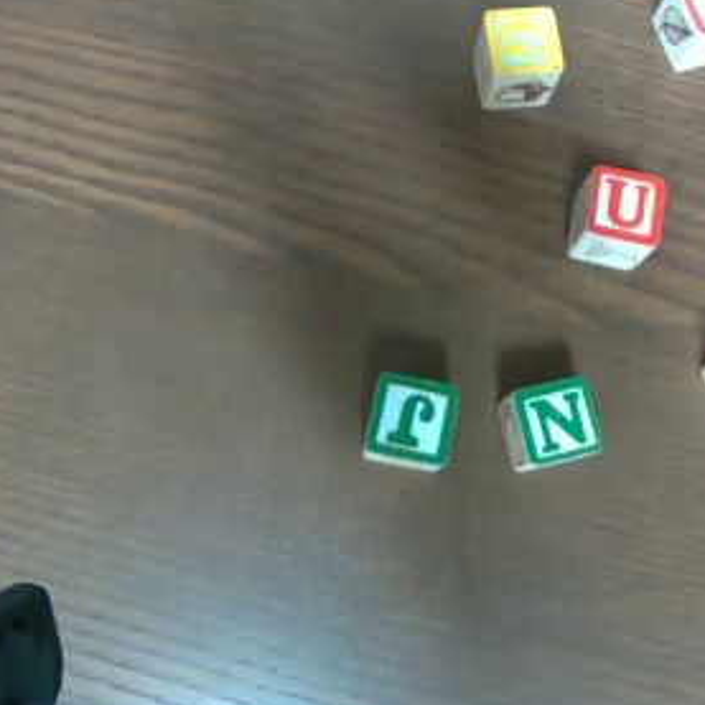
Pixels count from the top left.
Q1. Must the yellow-faced cube @ (517, 57) go left or right to be in the horizontal centre of the picture?
1. left 2. right
A1. 1

Q2. Is the yellow-faced cube @ (517, 57) too broad to fit between fingers with a 0.07 meters opening?
1. Yes 2. No
A2. 2

